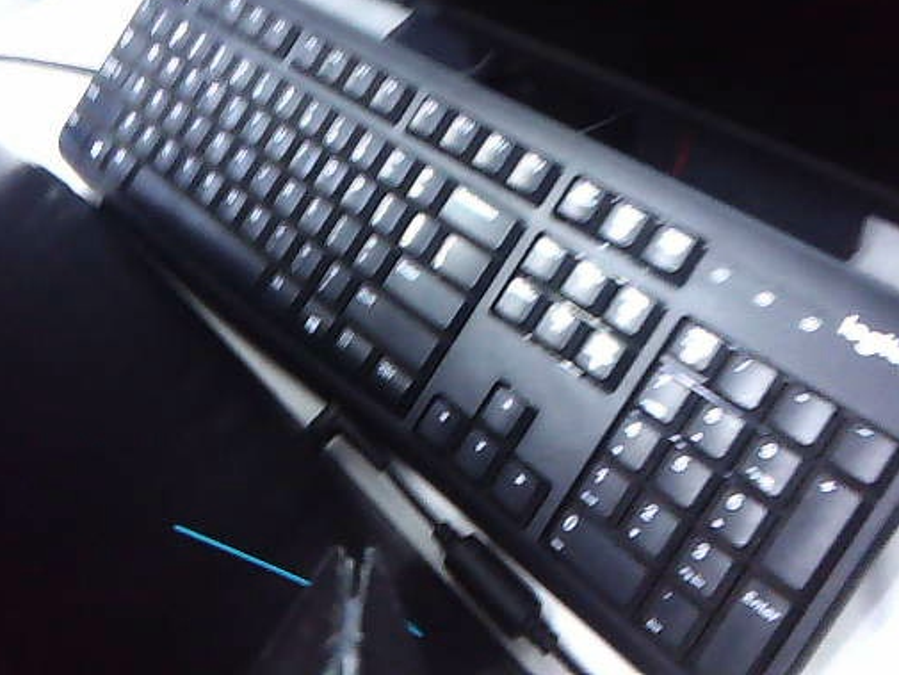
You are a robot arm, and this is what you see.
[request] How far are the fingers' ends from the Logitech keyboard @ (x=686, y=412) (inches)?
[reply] 6.9 inches.
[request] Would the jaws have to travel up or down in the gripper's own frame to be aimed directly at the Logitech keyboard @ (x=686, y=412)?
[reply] Down.
